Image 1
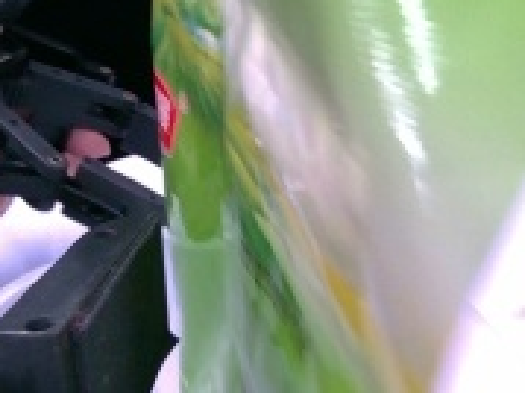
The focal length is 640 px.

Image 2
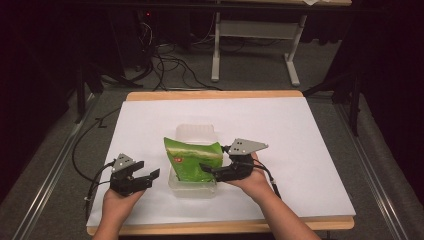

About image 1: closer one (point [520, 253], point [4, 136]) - point [4, 136]
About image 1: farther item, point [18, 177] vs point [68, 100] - point [68, 100]
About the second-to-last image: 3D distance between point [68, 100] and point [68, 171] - 0.060 m
